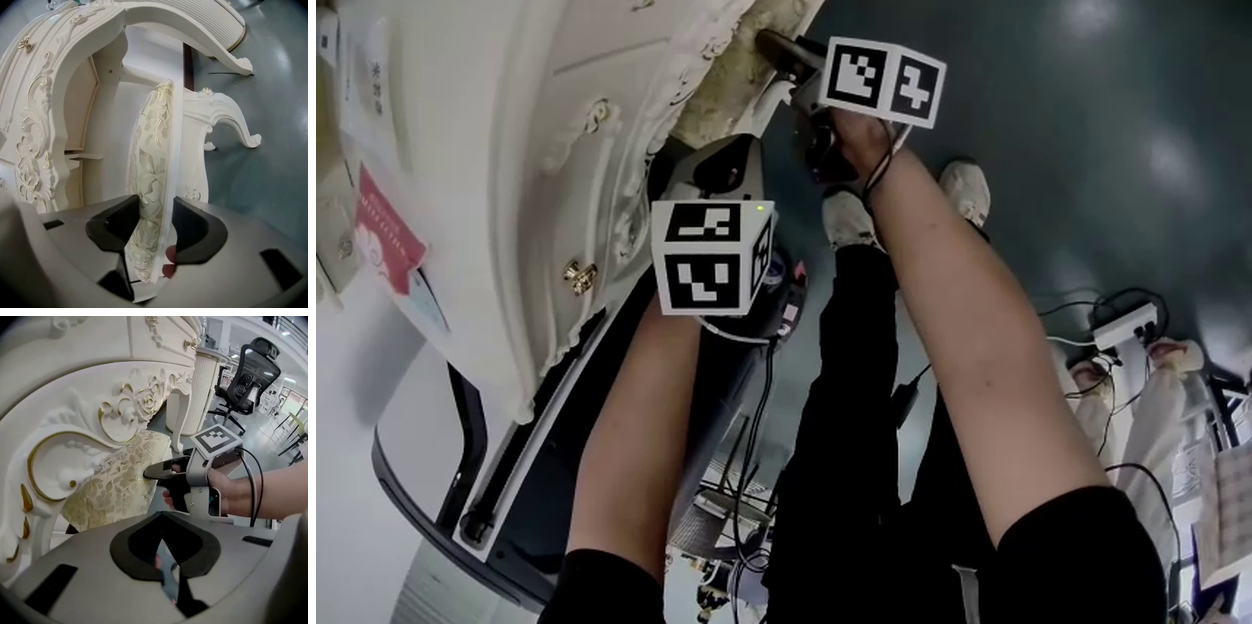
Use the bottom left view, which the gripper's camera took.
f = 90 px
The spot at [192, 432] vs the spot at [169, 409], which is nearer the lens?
spot at [169, 409]
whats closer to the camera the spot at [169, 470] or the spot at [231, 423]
spot at [169, 470]
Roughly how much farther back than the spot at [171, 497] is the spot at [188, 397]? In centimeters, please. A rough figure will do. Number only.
18
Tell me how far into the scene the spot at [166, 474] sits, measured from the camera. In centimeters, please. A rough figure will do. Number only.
16
